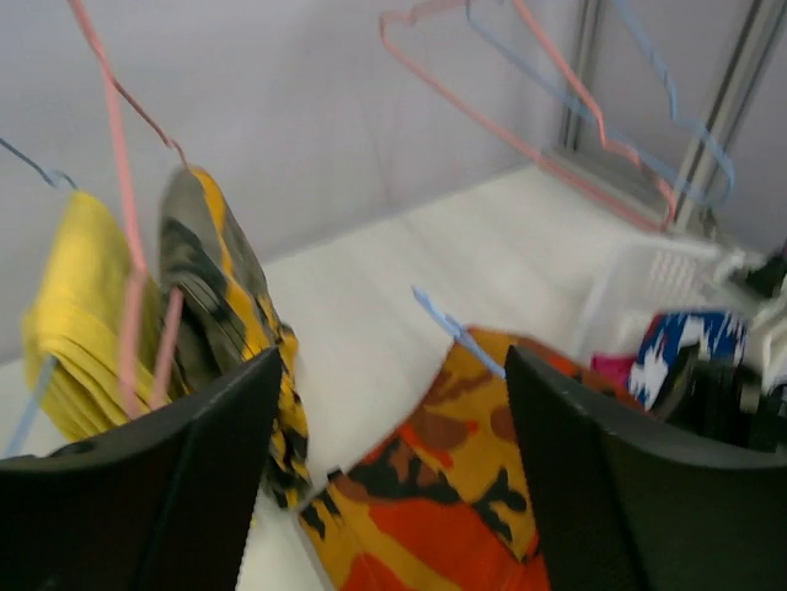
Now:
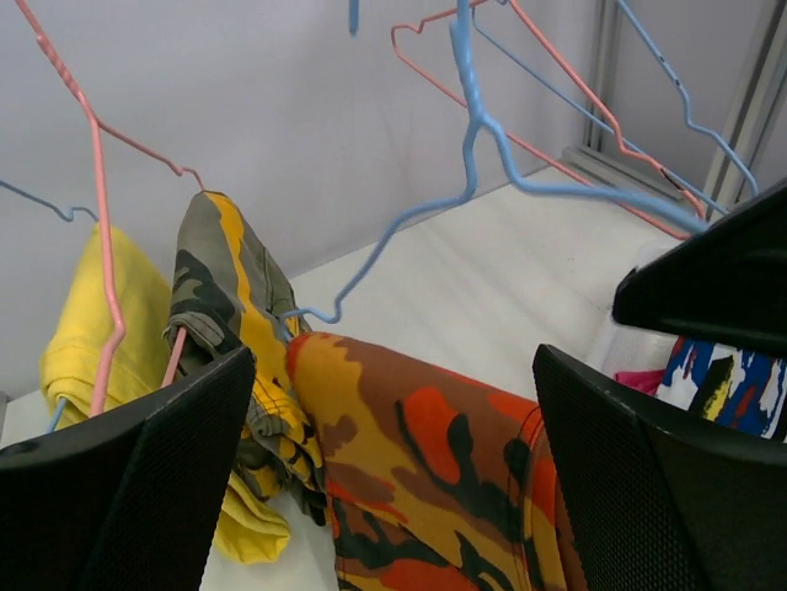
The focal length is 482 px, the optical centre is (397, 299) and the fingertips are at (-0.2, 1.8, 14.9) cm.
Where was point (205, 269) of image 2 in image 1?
[196, 237]
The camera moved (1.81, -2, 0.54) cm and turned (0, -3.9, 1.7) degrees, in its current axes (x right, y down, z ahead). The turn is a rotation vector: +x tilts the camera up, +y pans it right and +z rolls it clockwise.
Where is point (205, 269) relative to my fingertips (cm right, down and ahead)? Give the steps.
Same point in image 1: (196, 237)
Lens distortion: small
Corrected for the turn = (196, 237) rotated by (0, 3.9, -1.7) degrees = (232, 244)
Disparity in x = 232 - 205 = 27 px
Pixels from centre = 232 - 397 = -165 px
Depth = (focal length * move right - pixels from centre * move ahead) / disparity = (482 * 1.81 - (-165) * 0.54) / 27 = (872.42 - (-89.1)) / 27 = 961.52 / 27 = 35.6 cm
Right of the camera = (x - centre x) * depth / focal length = (205 - 397) * 35.6 / 482 = -14.2 cm
Down from the camera = (y - centre y) * depth / focal length = (269 - 299) * 35.6 / 482 = -2.2 cm
From the fingertips = (right, down, depth) - fingertips = (-14.2, -2.2, 35.6) - (-0.2, 1.8, 14.9) = (-14.0, -4.0, 20.7) cm
Between the fingers? no
